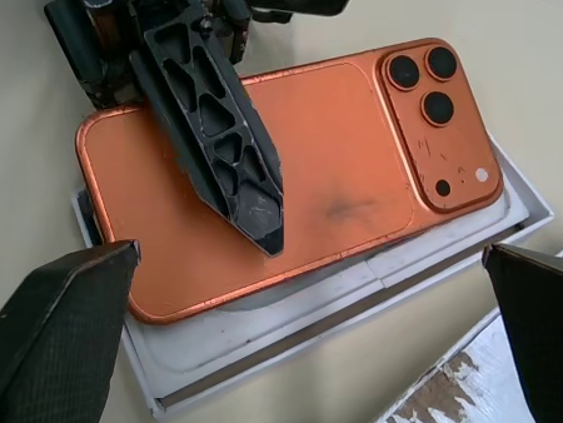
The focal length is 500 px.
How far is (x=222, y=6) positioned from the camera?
17.0 centimetres

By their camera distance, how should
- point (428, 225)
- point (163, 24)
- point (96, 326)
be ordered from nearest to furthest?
point (96, 326), point (163, 24), point (428, 225)

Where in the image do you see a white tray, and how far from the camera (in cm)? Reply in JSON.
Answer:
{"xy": [260, 344], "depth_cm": 19.2}

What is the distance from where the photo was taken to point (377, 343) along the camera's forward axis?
0.197 m

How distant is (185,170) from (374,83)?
0.308 feet

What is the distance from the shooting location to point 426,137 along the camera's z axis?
0.207 m

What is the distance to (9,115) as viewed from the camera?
238 millimetres

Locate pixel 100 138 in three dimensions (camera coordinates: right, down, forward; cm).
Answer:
(-6.1, -2.5, 16.7)

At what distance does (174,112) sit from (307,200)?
0.197 ft

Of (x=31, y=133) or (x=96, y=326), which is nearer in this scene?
(x=96, y=326)

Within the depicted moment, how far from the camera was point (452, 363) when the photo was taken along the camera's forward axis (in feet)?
0.630

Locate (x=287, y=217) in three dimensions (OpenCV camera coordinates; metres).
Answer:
(0.002, 0.002, 0.184)

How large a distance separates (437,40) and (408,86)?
0.098 feet

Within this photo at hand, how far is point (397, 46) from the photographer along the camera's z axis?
0.213 meters

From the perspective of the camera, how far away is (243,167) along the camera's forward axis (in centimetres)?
15.9

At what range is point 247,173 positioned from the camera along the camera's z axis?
159mm

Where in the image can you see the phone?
(297,168)

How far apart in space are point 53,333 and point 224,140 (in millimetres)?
103

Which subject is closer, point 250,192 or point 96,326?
point 96,326
